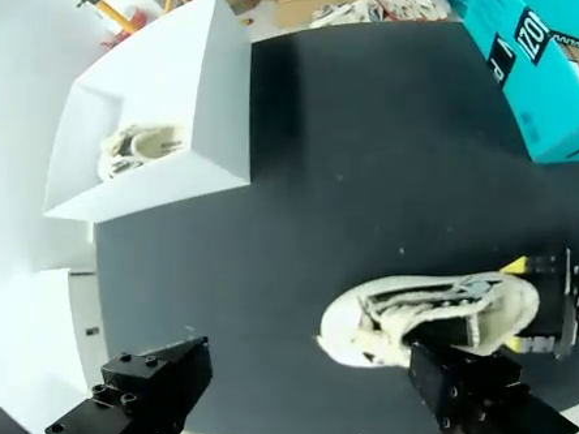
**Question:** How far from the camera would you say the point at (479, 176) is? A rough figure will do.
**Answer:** 12 inches.

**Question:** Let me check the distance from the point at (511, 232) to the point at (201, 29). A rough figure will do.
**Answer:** 23 inches.

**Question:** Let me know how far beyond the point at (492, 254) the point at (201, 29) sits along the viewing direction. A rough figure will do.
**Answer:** 4 inches.

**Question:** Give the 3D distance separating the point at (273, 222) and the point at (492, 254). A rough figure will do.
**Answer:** 12 inches.

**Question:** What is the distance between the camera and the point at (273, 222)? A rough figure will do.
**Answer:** 14 inches.

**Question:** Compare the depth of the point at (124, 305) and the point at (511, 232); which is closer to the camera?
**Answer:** The point at (511, 232).

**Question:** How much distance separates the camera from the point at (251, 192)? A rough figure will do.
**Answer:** 15 inches.

